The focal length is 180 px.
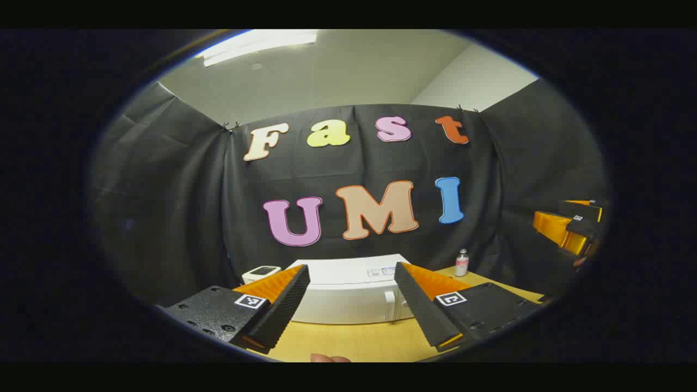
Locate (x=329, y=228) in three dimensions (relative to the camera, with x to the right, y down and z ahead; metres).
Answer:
(-0.086, 0.139, 0.732)

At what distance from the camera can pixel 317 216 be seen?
734mm

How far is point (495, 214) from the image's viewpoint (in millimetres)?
647

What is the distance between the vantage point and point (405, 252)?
724 millimetres

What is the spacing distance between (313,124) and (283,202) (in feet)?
1.459

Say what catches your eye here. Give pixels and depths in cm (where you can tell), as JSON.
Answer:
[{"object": "pink label", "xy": [461, 263], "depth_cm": 56.7}, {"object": "pale yellow wooden table", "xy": [349, 340]}, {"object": "long ceiling light", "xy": [259, 44]}, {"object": "dark screen", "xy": [261, 271]}, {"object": "boxy white microwave oven", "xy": [349, 294]}, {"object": "black cloth wall", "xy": [163, 190]}]

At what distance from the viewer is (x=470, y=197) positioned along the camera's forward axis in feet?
2.341

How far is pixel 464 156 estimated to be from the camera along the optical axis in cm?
74.3

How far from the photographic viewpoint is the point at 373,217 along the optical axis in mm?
721

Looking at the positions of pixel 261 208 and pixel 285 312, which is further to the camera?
pixel 261 208

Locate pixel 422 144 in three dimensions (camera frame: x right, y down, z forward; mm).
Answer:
(356, -307, 749)

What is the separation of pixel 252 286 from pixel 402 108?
3.215ft

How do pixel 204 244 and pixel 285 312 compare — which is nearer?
pixel 285 312

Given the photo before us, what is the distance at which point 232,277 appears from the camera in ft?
2.404

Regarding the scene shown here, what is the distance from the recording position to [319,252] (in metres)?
0.723

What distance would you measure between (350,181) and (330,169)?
10.8 centimetres

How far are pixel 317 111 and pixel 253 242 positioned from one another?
80.1 centimetres
